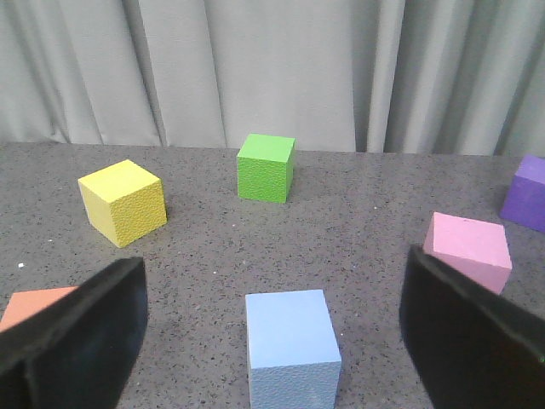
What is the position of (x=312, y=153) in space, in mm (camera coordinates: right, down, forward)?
(59, -47, 620)

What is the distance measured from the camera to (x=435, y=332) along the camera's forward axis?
0.090 m

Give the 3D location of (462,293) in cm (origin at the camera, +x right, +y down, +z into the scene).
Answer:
(3.7, 2.1, 8.2)

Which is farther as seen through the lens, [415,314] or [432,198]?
[432,198]

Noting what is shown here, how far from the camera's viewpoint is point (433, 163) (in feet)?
1.986

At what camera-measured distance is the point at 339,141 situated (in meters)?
0.623

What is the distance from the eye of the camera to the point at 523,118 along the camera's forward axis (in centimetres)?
63.5

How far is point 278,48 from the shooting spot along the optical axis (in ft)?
1.830

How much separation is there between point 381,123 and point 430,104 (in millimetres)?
73

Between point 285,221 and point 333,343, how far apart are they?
21.7 cm

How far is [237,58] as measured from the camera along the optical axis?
57.3 cm

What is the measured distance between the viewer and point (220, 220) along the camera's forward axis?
1.595 feet

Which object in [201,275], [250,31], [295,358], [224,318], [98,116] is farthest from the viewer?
[98,116]

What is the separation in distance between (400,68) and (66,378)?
0.602 meters

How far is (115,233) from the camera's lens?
431 mm

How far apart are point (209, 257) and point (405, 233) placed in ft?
0.722

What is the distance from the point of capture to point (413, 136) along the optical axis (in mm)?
633

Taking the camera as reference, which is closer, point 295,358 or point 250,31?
point 295,358

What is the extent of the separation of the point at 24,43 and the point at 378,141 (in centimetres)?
51.4

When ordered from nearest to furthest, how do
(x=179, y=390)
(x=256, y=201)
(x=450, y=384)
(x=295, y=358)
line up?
(x=450, y=384) < (x=295, y=358) < (x=179, y=390) < (x=256, y=201)

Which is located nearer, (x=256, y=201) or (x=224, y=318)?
(x=224, y=318)

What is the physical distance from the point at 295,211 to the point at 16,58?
43.1 centimetres

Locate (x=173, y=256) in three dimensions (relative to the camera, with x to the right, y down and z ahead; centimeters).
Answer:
(-10.4, 7.3, 43.5)
